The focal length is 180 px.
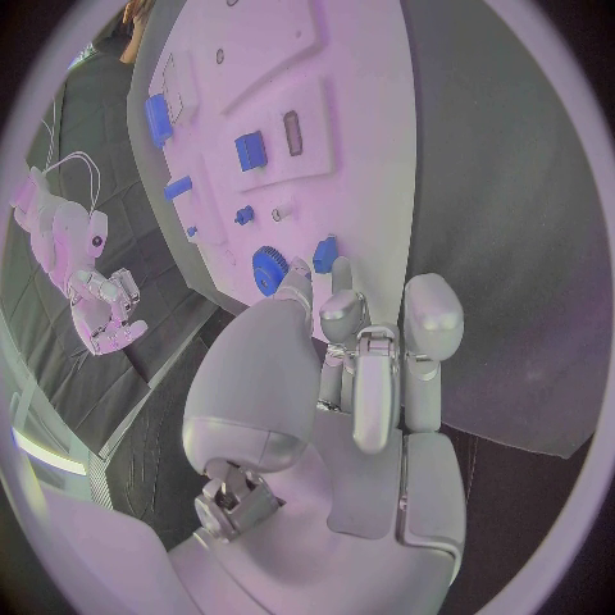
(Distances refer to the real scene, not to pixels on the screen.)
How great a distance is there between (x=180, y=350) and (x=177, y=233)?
38.10 inches

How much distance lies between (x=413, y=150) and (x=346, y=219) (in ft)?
0.196

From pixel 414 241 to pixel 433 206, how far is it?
0.077ft

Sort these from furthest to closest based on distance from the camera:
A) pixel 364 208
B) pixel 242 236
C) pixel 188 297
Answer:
pixel 188 297
pixel 242 236
pixel 364 208

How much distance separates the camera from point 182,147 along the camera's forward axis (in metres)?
0.171

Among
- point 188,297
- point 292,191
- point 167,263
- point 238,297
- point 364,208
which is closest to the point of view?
point 364,208

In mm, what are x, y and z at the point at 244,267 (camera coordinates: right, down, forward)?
(-100, -52, 247)

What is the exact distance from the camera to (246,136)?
9.7 centimetres

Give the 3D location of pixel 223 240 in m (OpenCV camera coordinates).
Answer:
(-0.127, -0.082, 0.227)

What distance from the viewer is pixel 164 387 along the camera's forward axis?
827 millimetres

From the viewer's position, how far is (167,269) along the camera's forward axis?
91.1 centimetres

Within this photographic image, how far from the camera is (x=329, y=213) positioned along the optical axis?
0.124 metres

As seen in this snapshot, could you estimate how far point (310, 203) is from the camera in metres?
0.128

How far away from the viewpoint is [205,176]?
173 mm

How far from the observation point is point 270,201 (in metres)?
0.149

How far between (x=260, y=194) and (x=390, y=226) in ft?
0.396

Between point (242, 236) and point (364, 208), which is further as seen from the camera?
point (242, 236)

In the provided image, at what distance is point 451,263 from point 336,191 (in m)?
0.089

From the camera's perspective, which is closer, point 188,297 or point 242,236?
point 242,236

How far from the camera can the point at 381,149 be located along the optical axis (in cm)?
8.0

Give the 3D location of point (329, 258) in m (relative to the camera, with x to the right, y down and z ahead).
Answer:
(0.015, -0.032, 0.130)

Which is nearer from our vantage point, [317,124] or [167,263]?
[317,124]
